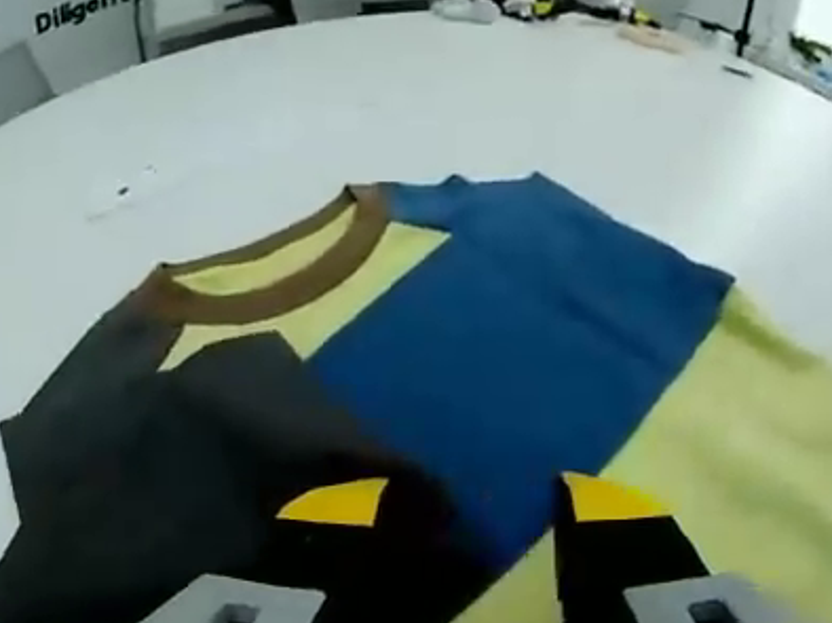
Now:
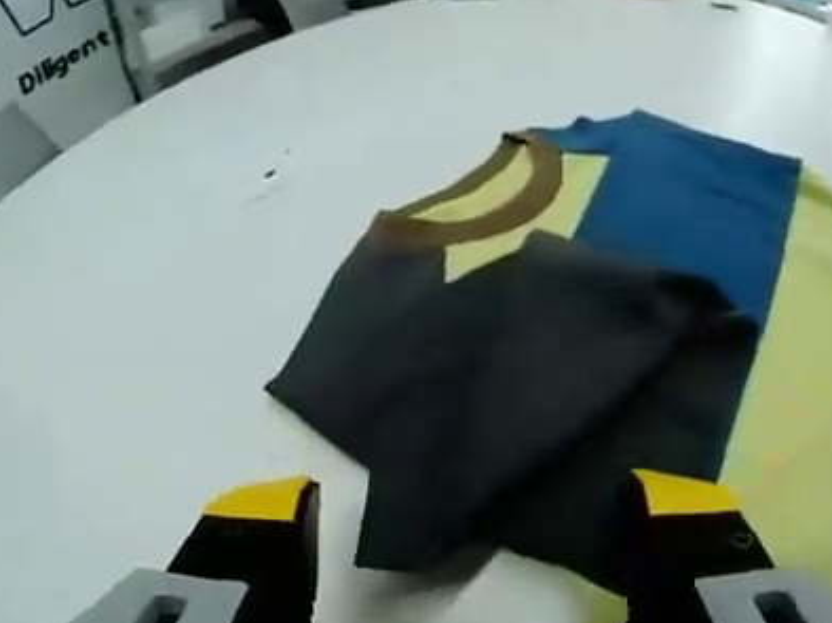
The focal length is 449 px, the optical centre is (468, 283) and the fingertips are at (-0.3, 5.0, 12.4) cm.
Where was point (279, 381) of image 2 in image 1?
[11, 423]
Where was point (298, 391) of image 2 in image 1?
[19, 441]
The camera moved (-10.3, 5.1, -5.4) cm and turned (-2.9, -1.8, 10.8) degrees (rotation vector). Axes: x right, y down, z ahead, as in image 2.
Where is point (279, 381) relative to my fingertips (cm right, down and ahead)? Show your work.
Match in image 1: (11, 423)
Lens distortion: too large to triangulate
Estimated depth ≈ 17.3 cm
Right of the camera ≈ -7.9 cm
Down from the camera ≈ 4.1 cm
From the fingertips = (right, down, depth) - fingertips = (-7.9, 4.1, 17.3) - (-0.3, 5.0, 12.4) = (-7.6, -0.9, 4.9) cm
If I closed now, would that point be between the fingertips? no
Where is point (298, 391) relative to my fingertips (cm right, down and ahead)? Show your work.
Match in image 1: (19, 441)
Lens distortion: too large to triangulate
Estimated depth ≈ 16.8 cm
Right of the camera ≈ -6.8 cm
Down from the camera ≈ 4.4 cm
From the fingertips = (right, down, depth) - fingertips = (-6.8, 4.4, 16.8) - (-0.3, 5.0, 12.4) = (-6.5, -0.6, 4.4) cm
If I closed now, would that point be between the fingertips? no
